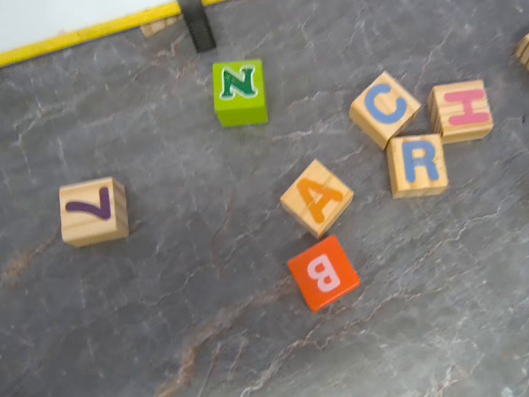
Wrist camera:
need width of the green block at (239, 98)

3.0 centimetres

